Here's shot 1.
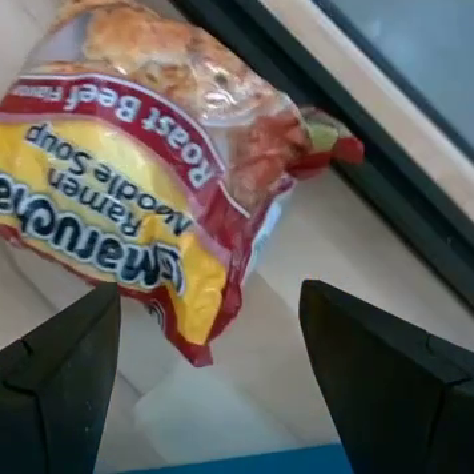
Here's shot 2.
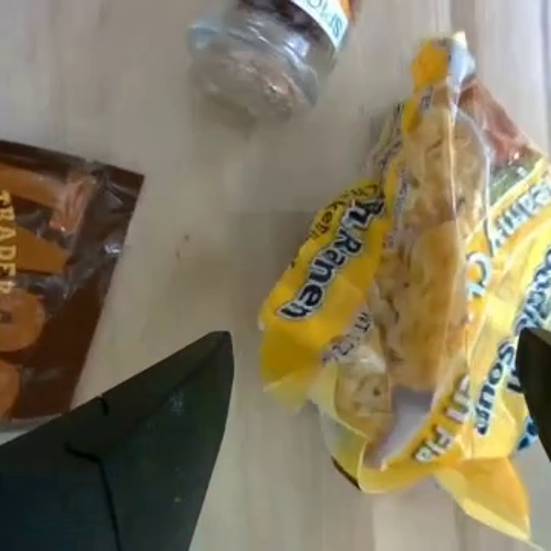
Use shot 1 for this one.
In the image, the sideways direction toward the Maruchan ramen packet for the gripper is left.
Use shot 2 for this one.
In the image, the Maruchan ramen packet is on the right.
